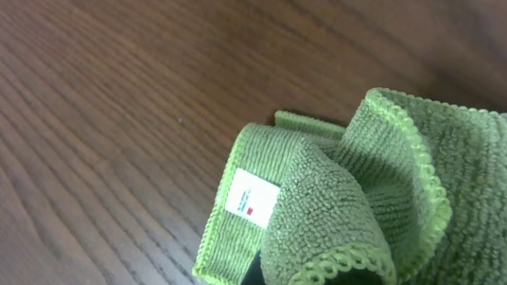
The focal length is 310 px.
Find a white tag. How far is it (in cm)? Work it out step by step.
Location: (253, 192)
Edges: (242, 217), (260, 178)
Span in pixels = sqrt((260 - 242)^2 + (217 - 178)^2) = 43 px
Physical span ≈ 2.0 cm
Depth = focal length * physical span / span in pixels = 310 * 2.0 / 43 = 14.4 cm
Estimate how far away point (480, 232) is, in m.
0.10
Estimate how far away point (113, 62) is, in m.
0.20
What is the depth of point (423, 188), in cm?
7.8
